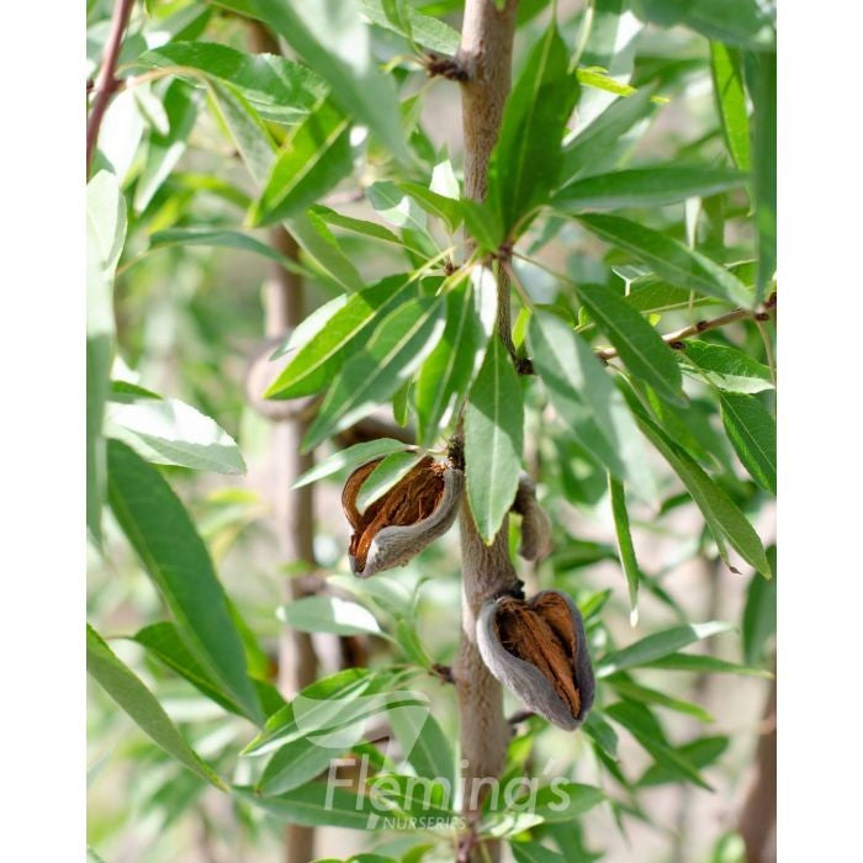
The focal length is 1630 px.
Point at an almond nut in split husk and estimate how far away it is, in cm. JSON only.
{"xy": [539, 654], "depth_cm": 42.3}
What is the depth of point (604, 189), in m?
0.364
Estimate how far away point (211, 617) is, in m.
0.358
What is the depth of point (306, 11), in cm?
33.0
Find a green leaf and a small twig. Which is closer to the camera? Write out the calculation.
Green leaf: at (98, 327), depth: about 33.8 cm
Small twig: at (700, 328), depth: about 42.9 cm
Compare the depths: 33.8 < 42.9
Closer to the camera: green leaf
